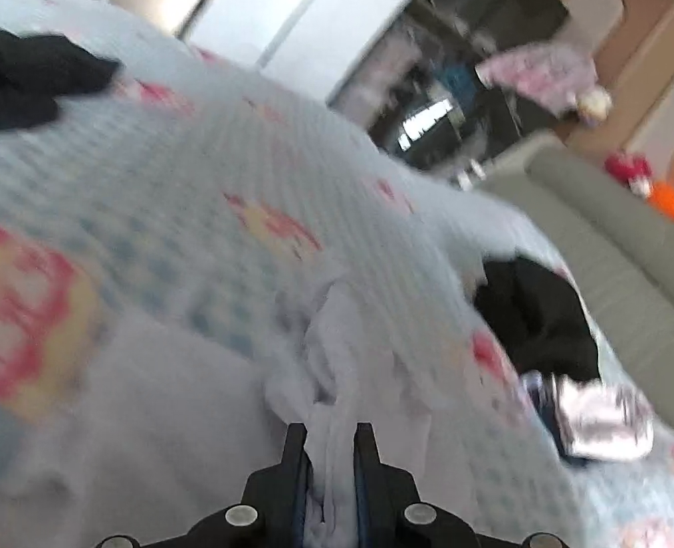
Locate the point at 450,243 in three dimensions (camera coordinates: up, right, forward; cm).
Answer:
(7.3, 25.4, 89.2)

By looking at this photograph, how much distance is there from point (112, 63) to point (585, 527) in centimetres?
78.9

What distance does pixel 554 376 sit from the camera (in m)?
0.553

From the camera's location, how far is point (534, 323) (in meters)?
0.588

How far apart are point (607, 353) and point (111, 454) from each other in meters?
0.994

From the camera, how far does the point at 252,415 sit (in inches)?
7.06

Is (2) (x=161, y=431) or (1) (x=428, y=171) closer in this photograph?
(2) (x=161, y=431)

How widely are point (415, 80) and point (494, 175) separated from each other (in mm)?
802

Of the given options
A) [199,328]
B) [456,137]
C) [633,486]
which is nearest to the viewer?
[199,328]

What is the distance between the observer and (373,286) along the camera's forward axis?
47.0 centimetres

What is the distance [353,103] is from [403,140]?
0.361 m

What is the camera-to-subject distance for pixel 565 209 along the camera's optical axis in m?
1.267

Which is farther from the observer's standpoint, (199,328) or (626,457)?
(626,457)

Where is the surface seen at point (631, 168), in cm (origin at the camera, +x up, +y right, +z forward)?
(40.9, 102.9, 113.6)

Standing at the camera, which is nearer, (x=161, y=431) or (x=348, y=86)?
(x=161, y=431)

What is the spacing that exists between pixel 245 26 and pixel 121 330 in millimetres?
1971

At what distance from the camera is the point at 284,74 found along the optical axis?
184.7 cm

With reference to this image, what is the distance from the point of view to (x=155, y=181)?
353mm

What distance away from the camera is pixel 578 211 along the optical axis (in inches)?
48.59

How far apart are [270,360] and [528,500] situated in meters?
0.268

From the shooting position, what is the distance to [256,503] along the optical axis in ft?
0.257

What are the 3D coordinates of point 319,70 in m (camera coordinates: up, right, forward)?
(1.024, -0.081, 1.869)

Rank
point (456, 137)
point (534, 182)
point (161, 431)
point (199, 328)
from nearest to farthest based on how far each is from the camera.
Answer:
point (161, 431), point (199, 328), point (534, 182), point (456, 137)
